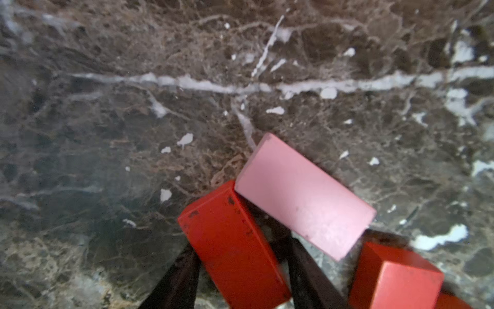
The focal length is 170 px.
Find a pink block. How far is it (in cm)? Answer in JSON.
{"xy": [280, 180], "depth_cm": 7.7}
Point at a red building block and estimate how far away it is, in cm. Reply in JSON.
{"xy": [446, 298], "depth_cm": 9.4}
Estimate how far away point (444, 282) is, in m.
0.10
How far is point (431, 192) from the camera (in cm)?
9.2
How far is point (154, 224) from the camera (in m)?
0.10
